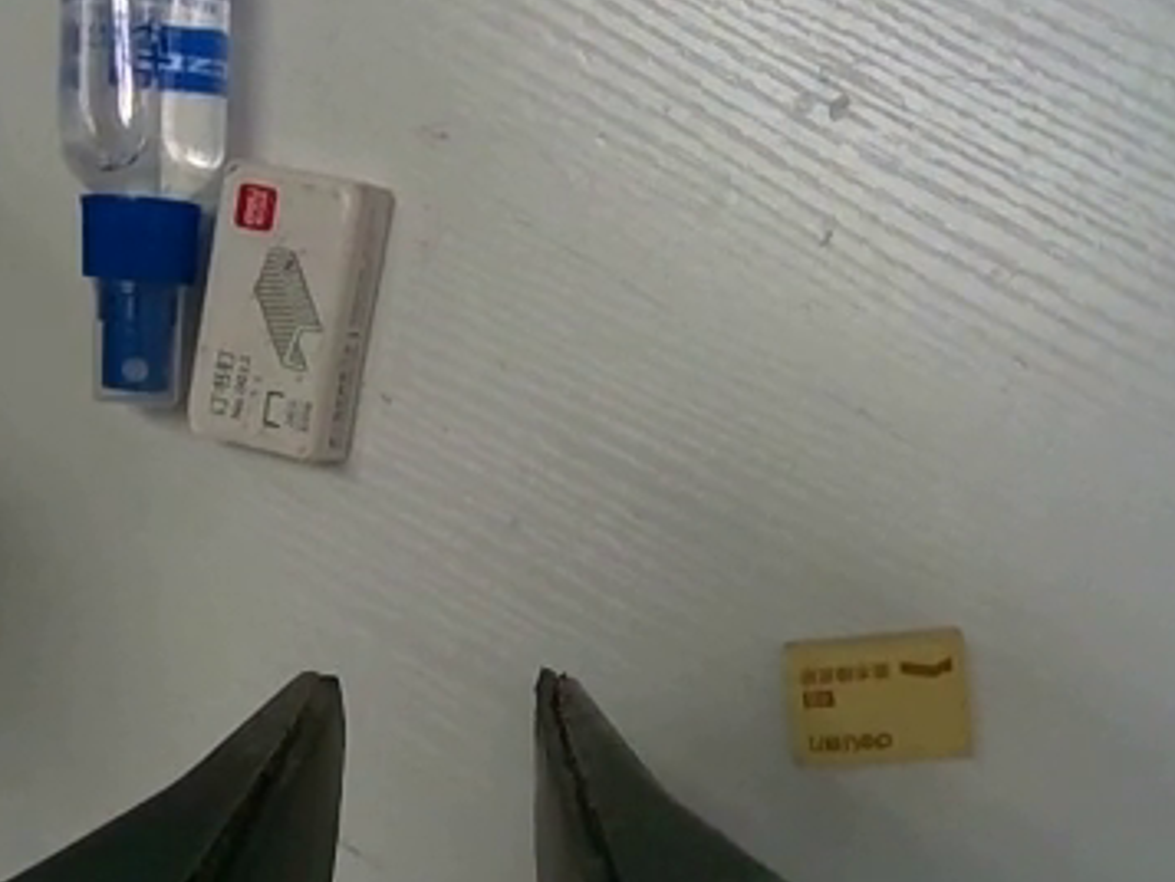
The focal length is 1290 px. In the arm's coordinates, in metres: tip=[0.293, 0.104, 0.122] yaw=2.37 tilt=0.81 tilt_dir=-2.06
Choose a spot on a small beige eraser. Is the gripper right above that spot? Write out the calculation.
Small beige eraser: pixel (873, 702)
Going straight down, the gripper lands at: (618, 580)
Error right in the image: about 0.049 m
Error up in the image: about -0.019 m
Image right, in the arm's axes = (cos(yaw), sin(yaw)) = (cos(2.37), sin(2.37)) = (-0.717, 0.697)
Image up, in the arm's axes = (-sin(yaw), cos(yaw)) = (-0.697, -0.717)
Move = error right * image right + error up * image up = 0.049 * (-0.717, 0.697) + (-0.019) * (-0.697, -0.717) = (-0.022, 0.048) m
New position = tip + move = (0.293, 0.104) + (-0.022, 0.048) = (0.271, 0.152) m
Length of the move = sqrt((-0.022)^2 + 0.048^2) = 0.053 m
Lined up (within 0.02 m)? 0.053 >= 0.02, so no
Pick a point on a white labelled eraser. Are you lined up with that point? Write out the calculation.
White labelled eraser: pixel (297, 241)
Going straight down, the gripper lands at: (618, 580)
Error right in the image: about -0.061 m
Error up in the image: about 0.065 m
Image right, in the arm's axes = (cos(yaw), sin(yaw)) = (cos(2.37), sin(2.37)) = (-0.717, 0.697)
Image up, in the arm's axes = (-sin(yaw), cos(yaw)) = (-0.697, -0.717)
Move = error right * image right + error up * image up = -0.061 * (-0.717, 0.697) + 0.065 * (-0.697, -0.717) = (-0.002, -0.089) m
New position = tip + move = (0.293, 0.104) + (-0.002, -0.089) = (0.291, 0.015) m
Length of the move = sqrt((-0.002)^2 + (-0.089)^2) = 0.089 m
Lined up (within 0.02 m)? 0.089 >= 0.02, so no
